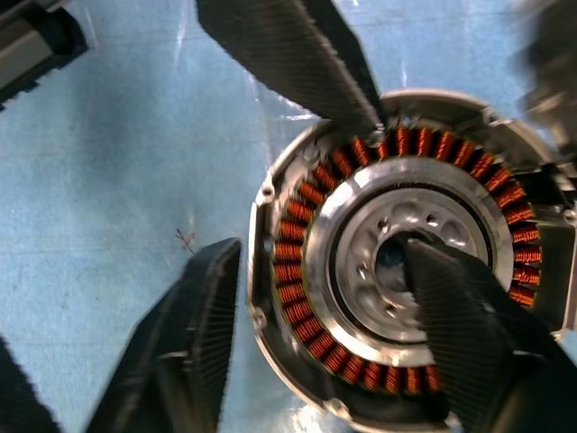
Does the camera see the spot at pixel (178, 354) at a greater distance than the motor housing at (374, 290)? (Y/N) N.
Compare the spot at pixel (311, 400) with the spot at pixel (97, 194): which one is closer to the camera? The spot at pixel (311, 400).
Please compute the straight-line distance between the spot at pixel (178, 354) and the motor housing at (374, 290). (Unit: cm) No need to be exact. 6 centimetres.
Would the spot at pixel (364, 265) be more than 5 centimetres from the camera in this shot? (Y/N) Y.
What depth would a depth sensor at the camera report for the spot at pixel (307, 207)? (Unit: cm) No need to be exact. 10 centimetres.
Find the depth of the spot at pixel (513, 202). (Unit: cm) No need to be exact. 10 centimetres.
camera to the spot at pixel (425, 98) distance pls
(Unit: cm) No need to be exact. 10 centimetres.
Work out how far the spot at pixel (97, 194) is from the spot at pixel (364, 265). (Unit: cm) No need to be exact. 11 centimetres.
